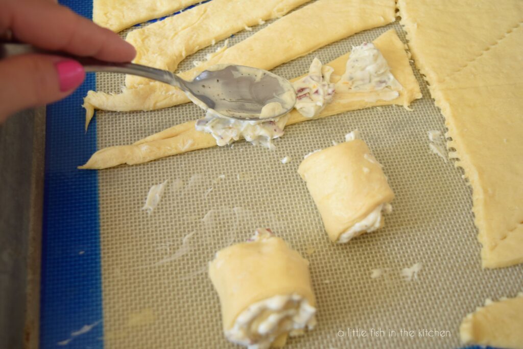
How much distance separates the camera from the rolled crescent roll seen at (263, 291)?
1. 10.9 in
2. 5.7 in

1

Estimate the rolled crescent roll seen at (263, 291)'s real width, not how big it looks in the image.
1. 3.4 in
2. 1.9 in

2

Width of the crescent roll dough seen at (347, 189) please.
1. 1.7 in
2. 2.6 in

1

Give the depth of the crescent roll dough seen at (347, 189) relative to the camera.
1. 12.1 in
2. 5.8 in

1

